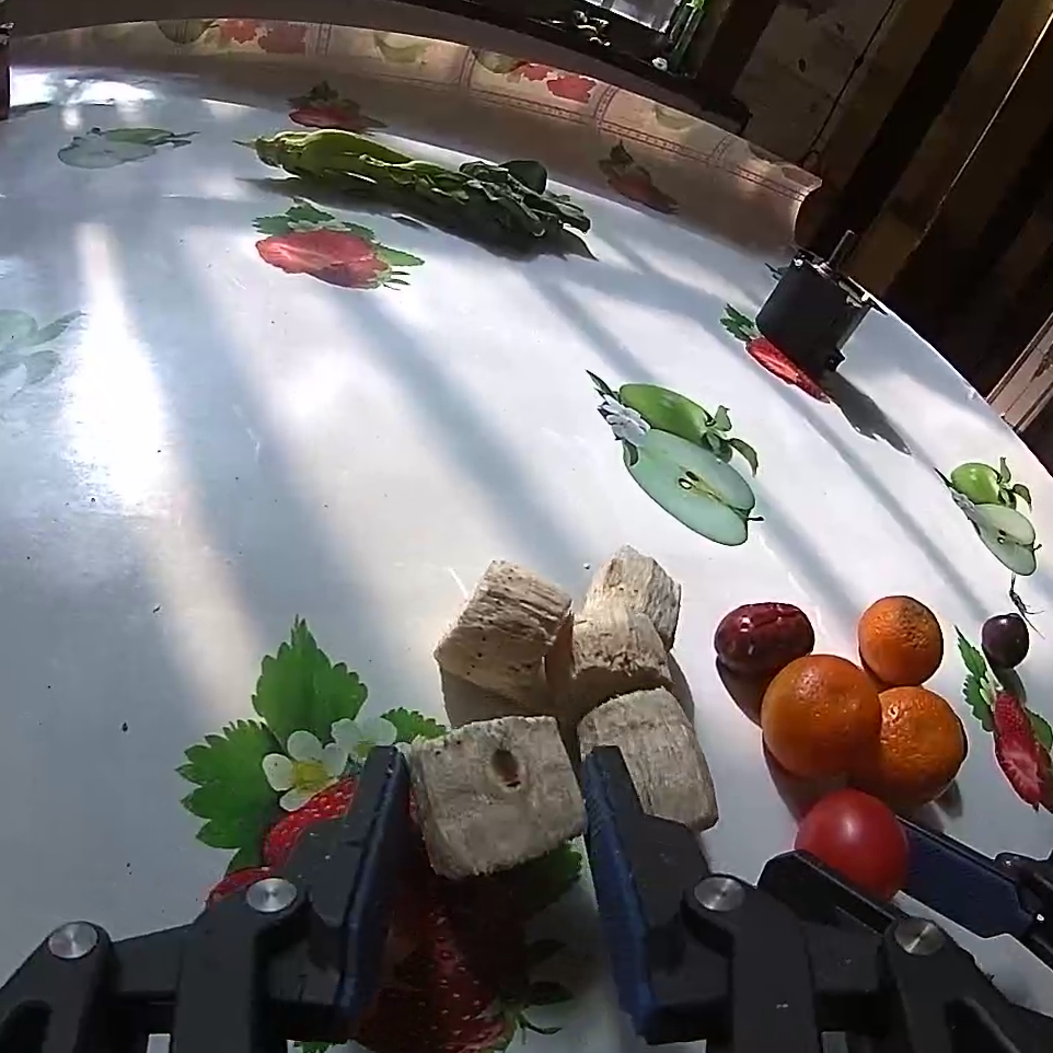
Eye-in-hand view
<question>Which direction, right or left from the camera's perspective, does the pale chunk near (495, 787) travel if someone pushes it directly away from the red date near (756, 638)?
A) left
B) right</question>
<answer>A)</answer>
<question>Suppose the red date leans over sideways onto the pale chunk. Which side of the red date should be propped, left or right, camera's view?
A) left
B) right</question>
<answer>A)</answer>
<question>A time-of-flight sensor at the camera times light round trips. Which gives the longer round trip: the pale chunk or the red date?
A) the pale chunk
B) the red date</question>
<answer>B)</answer>
